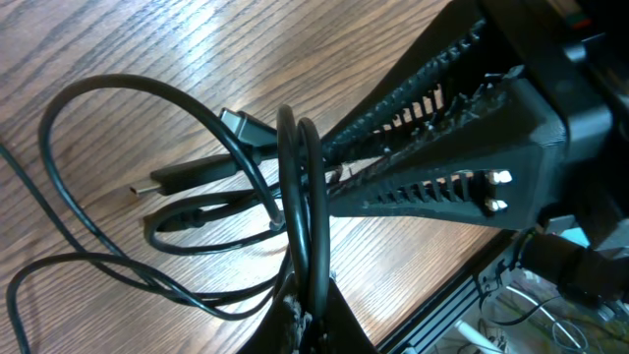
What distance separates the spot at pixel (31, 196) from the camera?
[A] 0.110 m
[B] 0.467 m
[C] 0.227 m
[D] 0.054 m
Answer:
[C] 0.227 m
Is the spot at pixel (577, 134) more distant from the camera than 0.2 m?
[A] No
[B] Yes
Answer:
[A] No
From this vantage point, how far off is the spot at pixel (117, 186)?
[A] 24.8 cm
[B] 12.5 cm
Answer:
[A] 24.8 cm
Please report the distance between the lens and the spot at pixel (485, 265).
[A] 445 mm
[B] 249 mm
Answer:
[A] 445 mm
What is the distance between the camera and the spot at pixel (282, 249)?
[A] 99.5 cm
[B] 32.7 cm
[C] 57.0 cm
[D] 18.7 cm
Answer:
[B] 32.7 cm
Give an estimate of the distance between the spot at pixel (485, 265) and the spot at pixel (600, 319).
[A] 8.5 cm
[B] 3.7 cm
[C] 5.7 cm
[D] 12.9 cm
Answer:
[D] 12.9 cm
